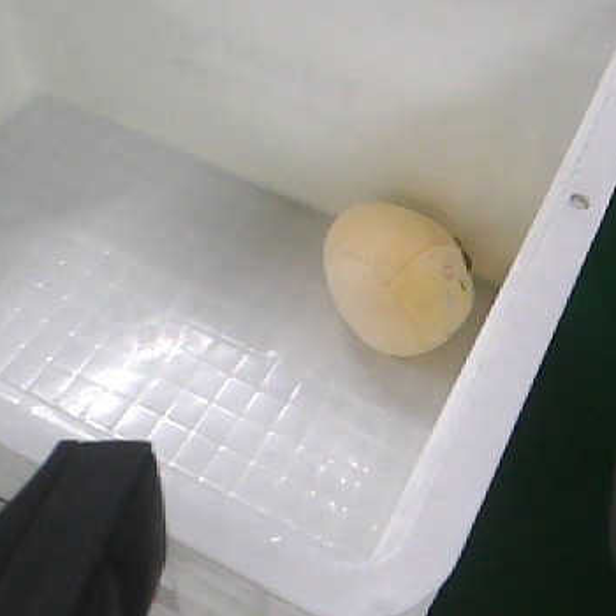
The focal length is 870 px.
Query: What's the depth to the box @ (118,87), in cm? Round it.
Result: about 51 centimeters
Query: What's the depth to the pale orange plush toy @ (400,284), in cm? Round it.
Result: about 41 centimeters
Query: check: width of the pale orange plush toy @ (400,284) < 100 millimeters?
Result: yes
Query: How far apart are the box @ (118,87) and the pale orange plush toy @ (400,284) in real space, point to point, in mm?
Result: about 225 millimeters
